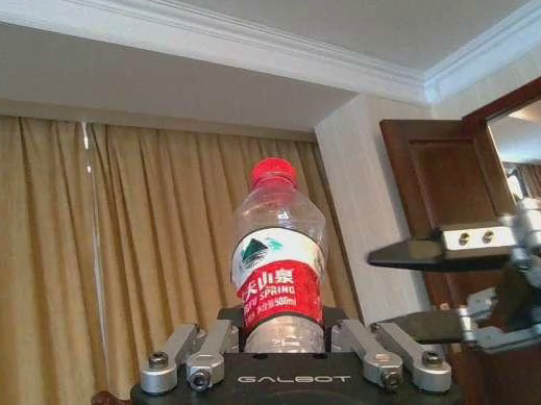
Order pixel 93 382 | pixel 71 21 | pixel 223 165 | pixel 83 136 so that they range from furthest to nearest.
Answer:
pixel 223 165
pixel 83 136
pixel 93 382
pixel 71 21

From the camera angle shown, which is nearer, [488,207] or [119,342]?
[119,342]

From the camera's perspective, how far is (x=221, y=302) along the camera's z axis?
2352 millimetres

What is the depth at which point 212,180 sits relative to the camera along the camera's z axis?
2643mm

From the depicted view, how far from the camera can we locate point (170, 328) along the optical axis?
217.0 cm

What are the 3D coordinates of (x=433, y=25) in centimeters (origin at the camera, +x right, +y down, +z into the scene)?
(89.1, -97.1, 231.2)

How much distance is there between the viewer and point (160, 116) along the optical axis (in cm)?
234.6

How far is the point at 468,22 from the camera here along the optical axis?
7.720 ft

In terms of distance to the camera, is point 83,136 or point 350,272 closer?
point 83,136

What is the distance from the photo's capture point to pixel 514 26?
2.364 m

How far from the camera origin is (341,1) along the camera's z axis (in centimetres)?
199.5

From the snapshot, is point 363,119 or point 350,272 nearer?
point 363,119

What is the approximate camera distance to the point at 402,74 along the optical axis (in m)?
2.720

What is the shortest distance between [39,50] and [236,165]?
1.422 metres

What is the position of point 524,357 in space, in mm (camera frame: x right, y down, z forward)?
(1302, 796, 2080)

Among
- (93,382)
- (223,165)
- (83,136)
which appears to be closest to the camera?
(93,382)

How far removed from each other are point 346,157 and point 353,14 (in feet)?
2.583

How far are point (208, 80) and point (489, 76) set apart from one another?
5.518 feet

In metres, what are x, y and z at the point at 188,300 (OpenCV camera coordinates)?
(-0.465, 0.553, 2.279)

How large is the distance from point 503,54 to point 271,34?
138.0 cm

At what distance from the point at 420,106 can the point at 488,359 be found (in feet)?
5.257

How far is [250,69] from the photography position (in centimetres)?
199.2

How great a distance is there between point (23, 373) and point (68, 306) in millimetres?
328
